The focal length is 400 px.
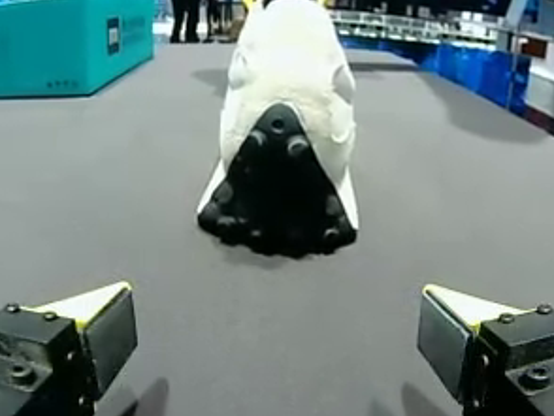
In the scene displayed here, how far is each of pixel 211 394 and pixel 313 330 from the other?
5.2cm

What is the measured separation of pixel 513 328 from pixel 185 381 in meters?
0.112

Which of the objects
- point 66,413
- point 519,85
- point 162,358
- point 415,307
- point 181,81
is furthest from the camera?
point 519,85

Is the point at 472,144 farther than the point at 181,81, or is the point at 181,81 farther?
the point at 181,81

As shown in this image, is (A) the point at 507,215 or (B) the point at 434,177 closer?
(A) the point at 507,215

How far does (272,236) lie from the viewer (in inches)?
8.12

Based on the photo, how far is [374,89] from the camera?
579 millimetres

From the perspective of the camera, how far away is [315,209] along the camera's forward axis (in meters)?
0.202

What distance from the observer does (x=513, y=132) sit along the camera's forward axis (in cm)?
42.1

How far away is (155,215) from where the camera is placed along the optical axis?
0.238 meters

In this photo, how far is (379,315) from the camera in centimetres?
17.0

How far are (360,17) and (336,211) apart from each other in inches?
102.69

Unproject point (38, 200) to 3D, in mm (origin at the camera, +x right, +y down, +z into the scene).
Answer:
(-163, 0, 239)

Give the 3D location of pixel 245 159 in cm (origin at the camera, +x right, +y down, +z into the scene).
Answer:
(-1.5, -2.3, 18.6)

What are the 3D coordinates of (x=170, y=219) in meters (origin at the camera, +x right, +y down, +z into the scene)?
(-0.064, 0.008, 0.235)

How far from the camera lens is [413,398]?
129mm

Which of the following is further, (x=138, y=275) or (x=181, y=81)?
(x=181, y=81)

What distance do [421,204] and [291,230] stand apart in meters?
0.108

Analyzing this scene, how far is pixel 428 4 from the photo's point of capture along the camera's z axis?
2370 millimetres

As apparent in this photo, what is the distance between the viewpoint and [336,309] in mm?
174

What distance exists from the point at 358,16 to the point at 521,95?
1368mm

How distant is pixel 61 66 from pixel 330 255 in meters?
0.452

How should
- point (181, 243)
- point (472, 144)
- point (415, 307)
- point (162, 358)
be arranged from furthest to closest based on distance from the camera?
point (472, 144)
point (181, 243)
point (415, 307)
point (162, 358)
